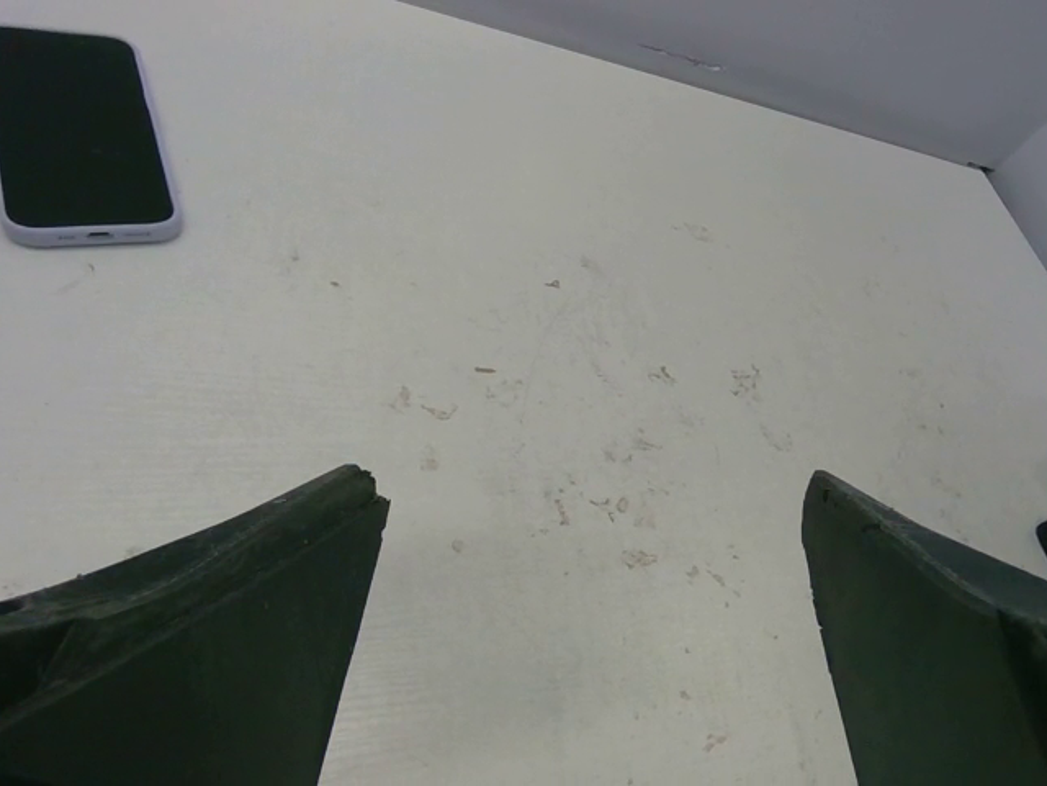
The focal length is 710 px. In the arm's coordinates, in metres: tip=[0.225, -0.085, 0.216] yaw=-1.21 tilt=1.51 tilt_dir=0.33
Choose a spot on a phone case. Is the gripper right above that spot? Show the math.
Phone case: at (110, 233)
Going straight down, the gripper lands at: (393, 693)
Gap right in the picture ~ -0.181 m
Gap up in the picture ~ 0.199 m
Picture right, in the arm's axes = (cos(yaw), sin(yaw)) = (cos(-1.21), sin(-1.21)) = (0.353, -0.936)
Picture up, in the arm's axes = (-sin(yaw), cos(yaw)) = (0.936, 0.353)
Move = gap right * picture right + gap up * picture up = -0.181 * (0.353, -0.936) + 0.199 * (0.936, 0.353) = (0.122, 0.240) m
Target = tip + move = (0.225, -0.085) + (0.122, 0.240) = (0.347, 0.155) m
Length of the move = sqrt(0.122**2 + 0.240**2) = 0.269 m
Lined up (within 0.02 m)? 0.269 >= 0.02, so no
